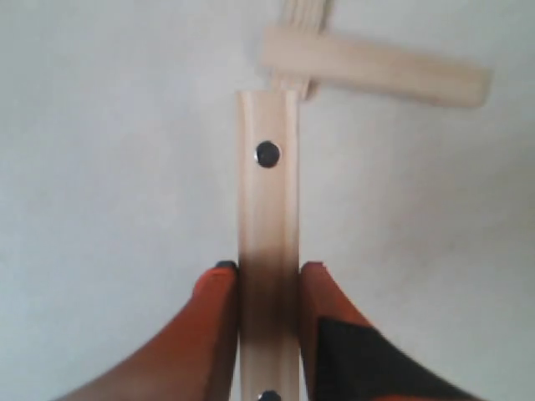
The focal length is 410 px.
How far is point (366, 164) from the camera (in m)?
0.193
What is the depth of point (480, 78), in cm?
18.2
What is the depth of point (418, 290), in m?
0.195
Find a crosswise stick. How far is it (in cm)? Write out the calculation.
Location: (374, 74)
Edge pixels: (263, 46), (489, 87)
Size in pixels = √((489 - 263)² + (87 - 46)²) = 230 px
Actual size ≈ 10.1 cm
Distance = focal length · actual size / size in pixels = 410 · 10.1 / 230 = 18.0 cm
